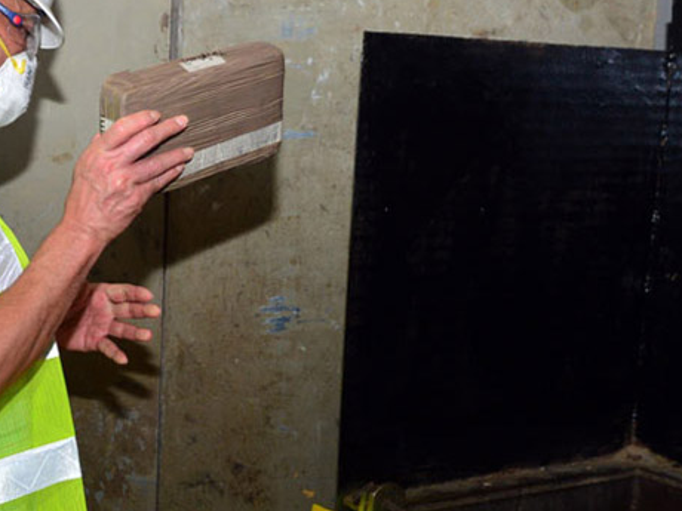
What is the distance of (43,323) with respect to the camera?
107 centimetres

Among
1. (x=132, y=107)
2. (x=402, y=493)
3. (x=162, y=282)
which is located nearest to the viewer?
(x=132, y=107)

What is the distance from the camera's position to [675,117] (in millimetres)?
2032

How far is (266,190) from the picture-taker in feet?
6.48

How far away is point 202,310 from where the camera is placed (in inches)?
77.1

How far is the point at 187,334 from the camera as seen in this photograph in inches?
76.9

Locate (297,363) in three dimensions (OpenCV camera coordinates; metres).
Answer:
(-0.09, 0.21, 2.05)

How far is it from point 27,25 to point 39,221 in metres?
0.62

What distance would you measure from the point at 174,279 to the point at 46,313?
0.86 meters

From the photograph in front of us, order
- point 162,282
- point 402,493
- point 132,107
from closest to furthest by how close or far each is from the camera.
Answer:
point 132,107 < point 402,493 < point 162,282

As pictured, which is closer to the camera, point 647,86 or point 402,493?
point 402,493

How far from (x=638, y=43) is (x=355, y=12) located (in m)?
0.64

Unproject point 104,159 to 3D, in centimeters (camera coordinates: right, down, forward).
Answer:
(-26, -11, 115)

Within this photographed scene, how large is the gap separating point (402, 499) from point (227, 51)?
0.74 m

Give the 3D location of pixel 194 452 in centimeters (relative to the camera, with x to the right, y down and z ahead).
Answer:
(-28, 38, 199)

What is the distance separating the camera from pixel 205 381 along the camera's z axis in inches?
78.0

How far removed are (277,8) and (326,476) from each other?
3.01 feet

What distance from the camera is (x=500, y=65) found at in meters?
1.81

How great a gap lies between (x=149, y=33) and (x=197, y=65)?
0.60 meters

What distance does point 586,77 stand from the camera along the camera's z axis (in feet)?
6.29

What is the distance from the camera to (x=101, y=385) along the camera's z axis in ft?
6.31

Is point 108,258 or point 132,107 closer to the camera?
point 132,107

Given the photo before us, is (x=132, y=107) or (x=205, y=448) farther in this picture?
(x=205, y=448)
